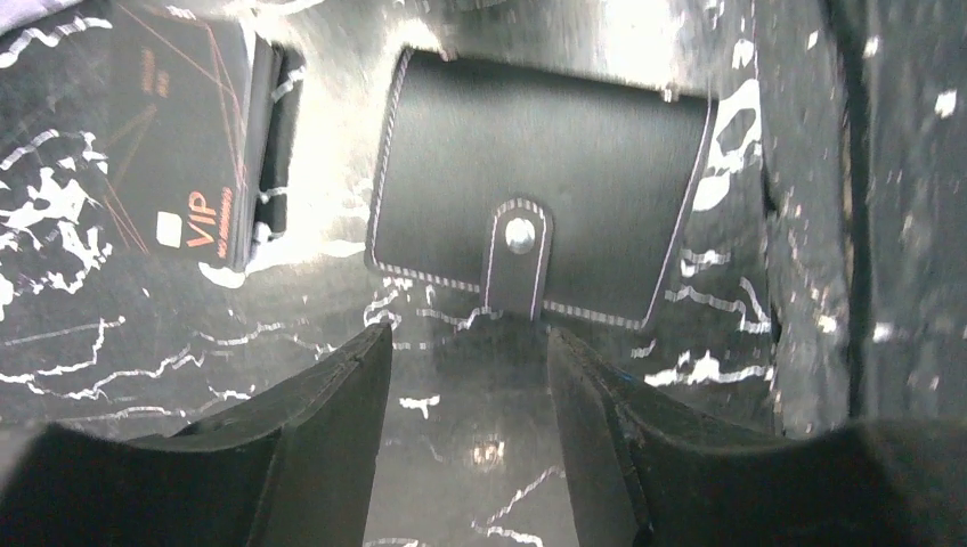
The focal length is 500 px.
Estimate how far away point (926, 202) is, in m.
0.165
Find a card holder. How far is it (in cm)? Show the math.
Location: (521, 147)
Opposite edges: (376, 166), (683, 218)
Size in pixels = √((683 - 376)² + (218 - 166)²) = 311 px
True size ≈ 10.3 cm
Depth = focal length × true size / size in pixels = 500 × 10.3 / 311 = 16.6 cm
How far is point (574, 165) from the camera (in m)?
0.162
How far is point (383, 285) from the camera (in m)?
0.191
